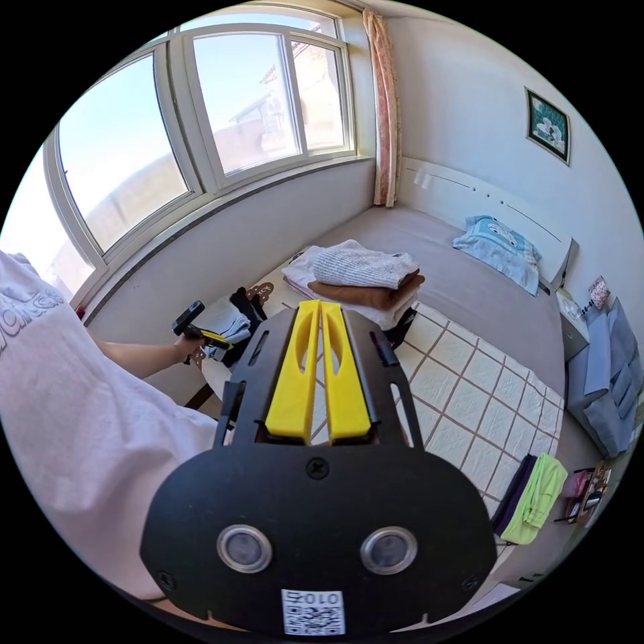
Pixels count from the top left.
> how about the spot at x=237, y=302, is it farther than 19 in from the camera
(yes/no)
Yes.
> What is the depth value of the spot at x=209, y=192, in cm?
Approximately 78.6 cm.
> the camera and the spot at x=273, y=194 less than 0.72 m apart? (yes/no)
No.
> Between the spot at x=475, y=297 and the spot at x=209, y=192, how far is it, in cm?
Approximately 190.6 cm.
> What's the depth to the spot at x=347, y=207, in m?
Approximately 1.687 m.
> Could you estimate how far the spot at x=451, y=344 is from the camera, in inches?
Approximately 35.3 in.
